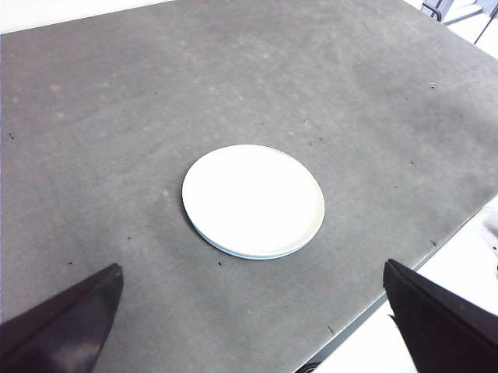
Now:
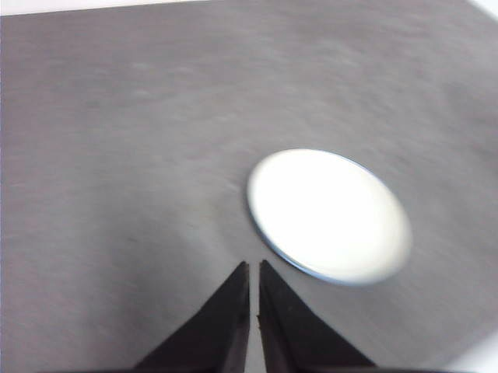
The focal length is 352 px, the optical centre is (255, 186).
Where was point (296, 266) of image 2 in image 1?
[233, 255]
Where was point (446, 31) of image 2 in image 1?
[351, 13]
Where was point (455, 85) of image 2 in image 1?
[363, 63]
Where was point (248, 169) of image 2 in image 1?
[178, 174]
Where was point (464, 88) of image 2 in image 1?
[372, 65]
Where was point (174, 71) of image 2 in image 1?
[92, 88]
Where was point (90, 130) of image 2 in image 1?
[13, 162]
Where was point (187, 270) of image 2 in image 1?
[129, 280]
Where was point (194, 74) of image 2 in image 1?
[113, 88]
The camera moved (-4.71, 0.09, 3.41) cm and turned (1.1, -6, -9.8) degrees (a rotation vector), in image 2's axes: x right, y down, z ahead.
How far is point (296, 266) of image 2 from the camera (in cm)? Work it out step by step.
In image 1: (233, 255)
Lens distortion: small
Without the rotation = (233, 255) rotated by (-1.1, 6, 9.8) degrees = (258, 260)
Disparity in x = 258 - 296 = -38 px
Pixels from centre = 258 - 255 = 3 px
Depth = (focal length × move right - pixels from centre × move ahead) / disparity = (352 × (-4.71) - 3 × 3.41) / (-38) = (-1657.92 - 10.23) / (-38) = -1668.15 / (-38) = 43.9 cm
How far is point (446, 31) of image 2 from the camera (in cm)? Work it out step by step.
In image 1: (351, 13)
Lens distortion: small
Without the rotation = (351, 13) rotated by (-1.1, 6, 9.8) degrees = (420, 37)
Disparity in x = 420 - 446 = -26 px
Pixels from centre = 420 - 255 = 165 px
Depth = (focal length × move right - pixels from centre × move ahead) / disparity = (352 × (-4.71) - 165 × 3.41) / (-26) = (-1657.92 - 562.65) / (-26) = -2220.57 / (-26) = 85.4 cm
